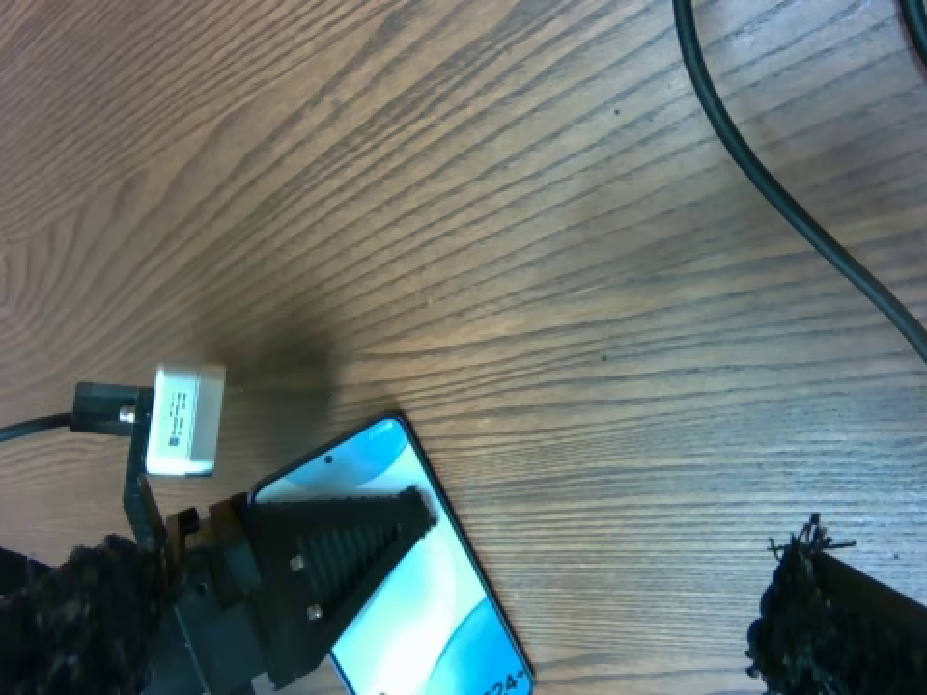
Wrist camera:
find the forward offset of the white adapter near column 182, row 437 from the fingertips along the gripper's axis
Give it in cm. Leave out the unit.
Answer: 11.4
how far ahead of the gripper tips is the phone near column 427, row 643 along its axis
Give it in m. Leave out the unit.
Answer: 0.133
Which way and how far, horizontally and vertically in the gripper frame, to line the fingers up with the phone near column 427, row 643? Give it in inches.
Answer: left 0.8, down 6.9
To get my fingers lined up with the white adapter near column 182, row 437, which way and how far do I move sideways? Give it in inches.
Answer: left 4.0
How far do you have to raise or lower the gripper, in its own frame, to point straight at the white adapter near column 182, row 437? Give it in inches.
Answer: down 2.0
